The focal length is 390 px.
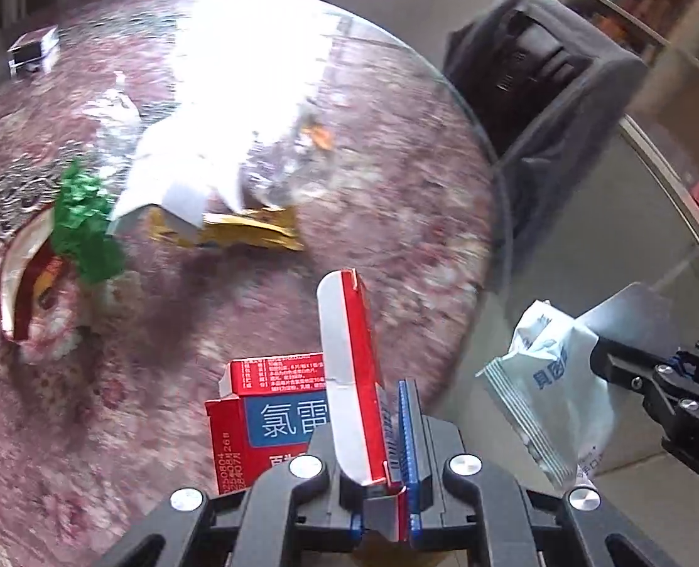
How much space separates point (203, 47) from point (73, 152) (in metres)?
0.281

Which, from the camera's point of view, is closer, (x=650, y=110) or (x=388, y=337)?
(x=388, y=337)

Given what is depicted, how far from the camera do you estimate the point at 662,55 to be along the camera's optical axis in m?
0.675

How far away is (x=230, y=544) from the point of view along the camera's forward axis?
2.48 inches

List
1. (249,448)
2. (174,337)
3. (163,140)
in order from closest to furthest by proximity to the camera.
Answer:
(249,448) → (174,337) → (163,140)

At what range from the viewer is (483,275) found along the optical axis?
34.6 centimetres

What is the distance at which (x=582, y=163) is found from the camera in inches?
21.16

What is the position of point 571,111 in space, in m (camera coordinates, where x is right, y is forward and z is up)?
(0.326, 0.468, 0.263)

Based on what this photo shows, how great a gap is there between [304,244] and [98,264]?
162 millimetres

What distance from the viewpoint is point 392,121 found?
452 millimetres

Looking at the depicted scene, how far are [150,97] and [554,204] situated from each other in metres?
0.656

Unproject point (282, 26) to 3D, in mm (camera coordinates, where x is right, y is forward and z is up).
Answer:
(-129, 569, 455)

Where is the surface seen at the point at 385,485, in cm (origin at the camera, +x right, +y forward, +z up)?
(0.6, 6.8, -4.0)

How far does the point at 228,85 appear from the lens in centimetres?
41.9

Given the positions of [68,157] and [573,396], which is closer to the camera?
[573,396]

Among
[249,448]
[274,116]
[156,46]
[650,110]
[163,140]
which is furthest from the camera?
[650,110]

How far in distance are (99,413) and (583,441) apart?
264mm

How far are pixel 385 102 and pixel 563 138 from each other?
0.273m

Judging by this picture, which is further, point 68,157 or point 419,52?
point 419,52

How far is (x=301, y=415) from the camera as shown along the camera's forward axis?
0.111 meters

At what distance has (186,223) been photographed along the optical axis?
0.241m

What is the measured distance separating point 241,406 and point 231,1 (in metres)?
0.831

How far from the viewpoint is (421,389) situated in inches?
10.48
